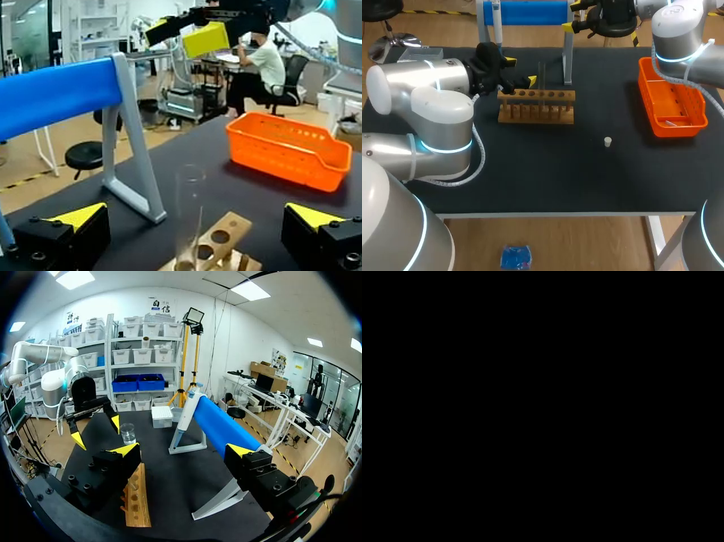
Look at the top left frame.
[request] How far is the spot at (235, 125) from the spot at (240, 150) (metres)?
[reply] 0.068 m
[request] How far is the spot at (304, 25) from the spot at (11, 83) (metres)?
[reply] 5.365 m
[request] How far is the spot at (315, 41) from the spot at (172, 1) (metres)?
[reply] 3.698 m
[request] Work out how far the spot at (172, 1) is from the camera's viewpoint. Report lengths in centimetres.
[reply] 554.9 cm
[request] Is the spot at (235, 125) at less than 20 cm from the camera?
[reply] nope
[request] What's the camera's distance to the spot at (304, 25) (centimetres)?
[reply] 421.4 cm
